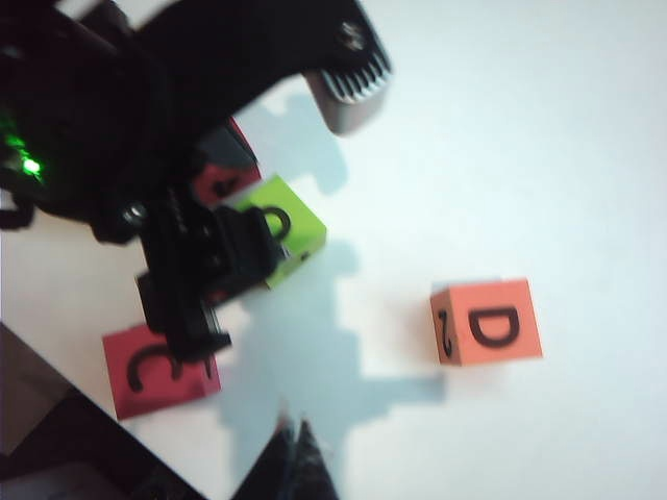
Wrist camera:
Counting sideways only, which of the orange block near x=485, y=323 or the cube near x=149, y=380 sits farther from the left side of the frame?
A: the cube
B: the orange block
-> B
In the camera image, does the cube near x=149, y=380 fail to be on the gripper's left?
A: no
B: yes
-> A
